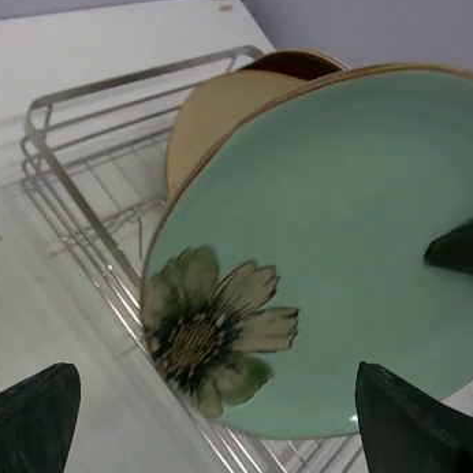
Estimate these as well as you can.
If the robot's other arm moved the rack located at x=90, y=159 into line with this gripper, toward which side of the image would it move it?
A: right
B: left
A

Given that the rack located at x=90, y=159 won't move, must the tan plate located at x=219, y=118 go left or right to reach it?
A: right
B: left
B

